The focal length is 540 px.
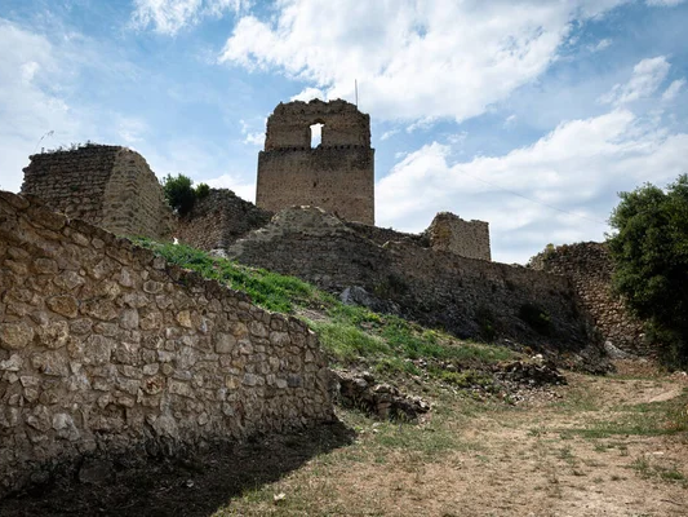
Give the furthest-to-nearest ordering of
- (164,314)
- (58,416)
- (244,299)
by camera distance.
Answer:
(244,299)
(164,314)
(58,416)

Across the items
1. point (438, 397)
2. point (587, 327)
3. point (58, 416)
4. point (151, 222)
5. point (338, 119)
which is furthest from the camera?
point (338, 119)

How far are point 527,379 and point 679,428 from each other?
474 centimetres

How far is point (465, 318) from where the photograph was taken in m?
18.3

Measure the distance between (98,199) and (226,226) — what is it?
26.8 feet

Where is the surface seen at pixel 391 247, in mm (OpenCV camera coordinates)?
(1659, -381, 18725)

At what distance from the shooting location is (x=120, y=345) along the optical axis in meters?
4.68

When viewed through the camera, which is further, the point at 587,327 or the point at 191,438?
the point at 587,327

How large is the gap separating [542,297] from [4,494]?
69.3 ft

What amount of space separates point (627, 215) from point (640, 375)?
5436 mm

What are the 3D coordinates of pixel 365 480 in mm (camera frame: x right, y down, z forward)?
(213, 2140, 5222)

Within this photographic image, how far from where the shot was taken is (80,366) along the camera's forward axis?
4.29 m

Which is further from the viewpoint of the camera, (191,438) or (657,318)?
(657,318)

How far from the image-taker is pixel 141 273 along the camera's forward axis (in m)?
5.00

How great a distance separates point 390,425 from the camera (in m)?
7.79

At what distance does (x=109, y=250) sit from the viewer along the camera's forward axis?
468 cm

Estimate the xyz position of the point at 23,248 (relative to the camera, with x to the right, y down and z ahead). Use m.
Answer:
(-2.36, -0.07, 3.99)

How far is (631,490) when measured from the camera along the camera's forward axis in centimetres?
526

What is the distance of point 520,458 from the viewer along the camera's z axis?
6651 mm

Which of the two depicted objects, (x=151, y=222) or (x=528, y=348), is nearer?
(x=151, y=222)

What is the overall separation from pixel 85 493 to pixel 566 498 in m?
4.10

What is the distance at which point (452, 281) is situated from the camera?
19.4m

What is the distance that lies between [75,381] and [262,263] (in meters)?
12.8
